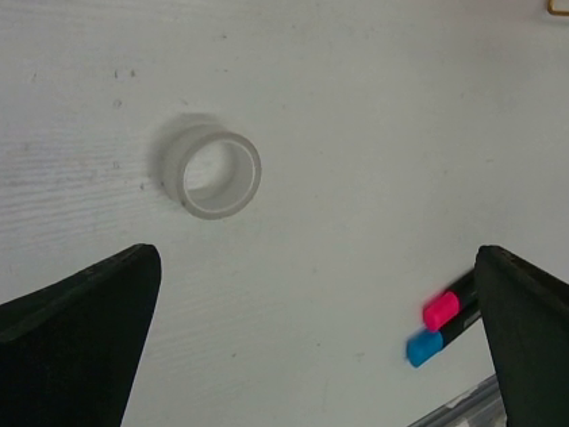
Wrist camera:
Question: Based on this photo, what's the distance between the point at column 56, row 85 and the point at column 552, row 153? Measure in millimeters. Number only.
Answer: 476

Question: Based on this photo, what's the distance between the point at column 97, row 30 and the point at column 245, row 202? Measure in millimeters. Number only.
Answer: 114

Question: Based on this photo, what's the distance between the point at column 277, row 34 and the point at column 525, row 245? Measure in millimeters. Number only.
Answer: 400

Question: Where along the depth axis is the point at column 245, row 202, counting from the camera? Measure in millimeters. Number only.
Answer: 302

Question: Along the viewing direction, how far away is the point at column 97, row 30? Measure in millimeters. Number only.
Answer: 246

Question: Roughly how much farther back than the point at column 557, row 16 is the point at column 525, row 245? Measure in millimeters. Number only.
Answer: 106

Question: Next: the point at column 277, row 34 or the point at column 552, row 153, which is closer to the camera?
Answer: point at column 277, row 34

